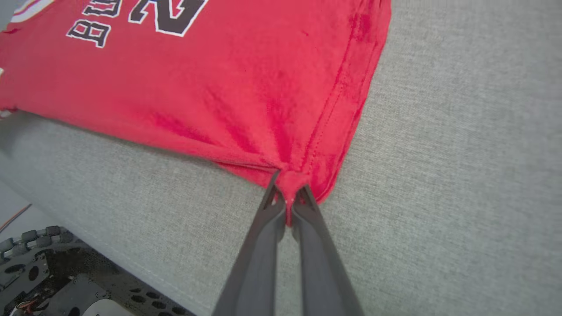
Of the two, pixel (192, 20) and pixel (143, 265), the one nearest the camera is pixel (143, 265).
Seen from the camera, pixel (97, 151) lies at a depth of 7 inches.
As for pixel (165, 60) and pixel (384, 207), the farther away is pixel (165, 60).
From the lens, pixel (279, 138) is about 5 inches away.
Along the camera's viewing axis, pixel (278, 14) is 6 inches out.
